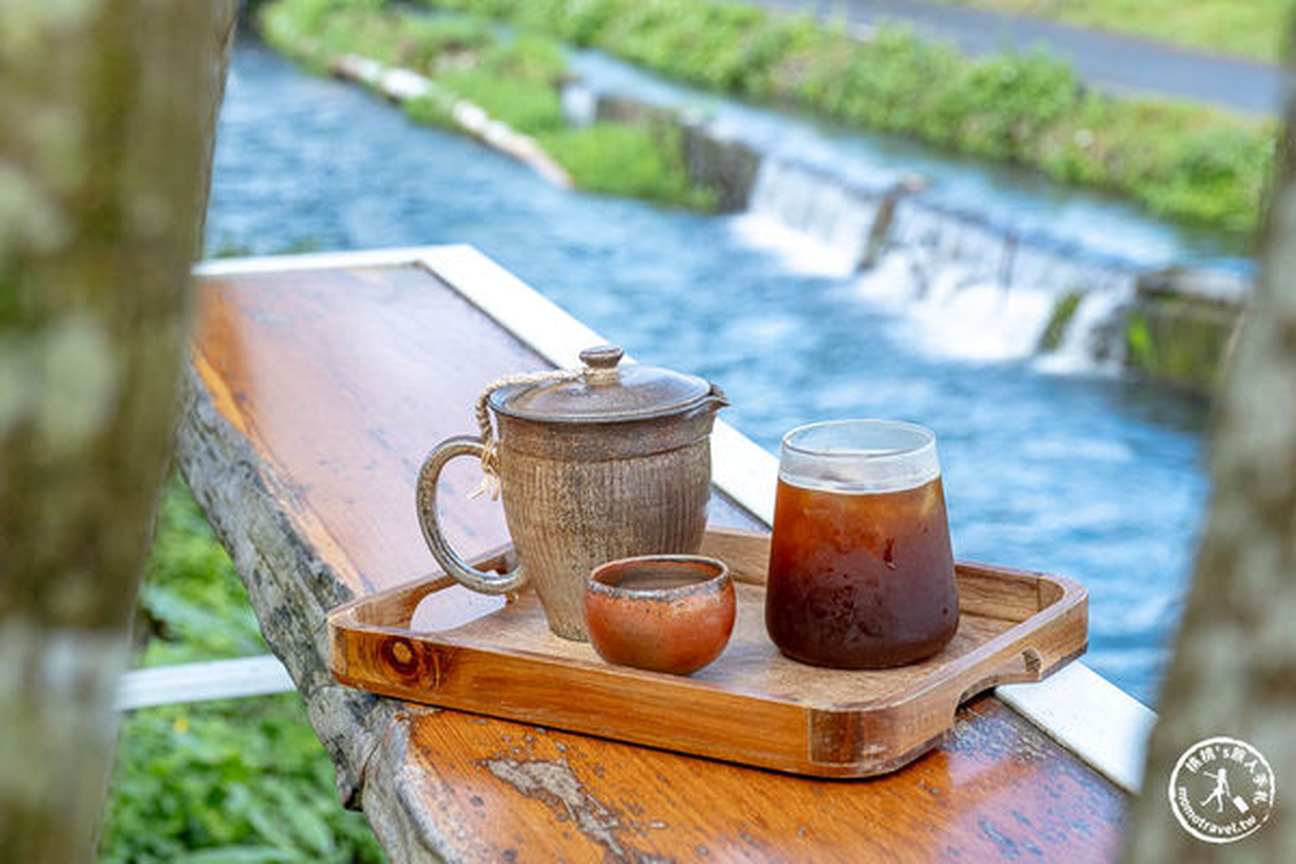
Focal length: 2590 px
(1) So is the wooden tray further from the camera than 2000 millimeters, would you say?
Solution: no
(2) The ceramic teapot — depth? In millimeters, please. Just the number.
Solution: 1202
(3) How far from the camera would you say the teapot lid is? In millimeters, please. Just the number.
Solution: 1214
(4) Depth estimate for the glass of iced coffee, please. In millimeters, please. Just the number.
Solution: 1164
(5) The small ceramic cup is how far from the camera? In millimeters, please. Just the number.
Solution: 1145
(6) Along the viewing direction, how far away is pixel column 776, row 675? In millimeters, please. Just the number.
Solution: 1185
(7) Judge whether the tray handle cutout @ column 1009, row 672 lies more than 1600 millimeters away from the camera.
Solution: no
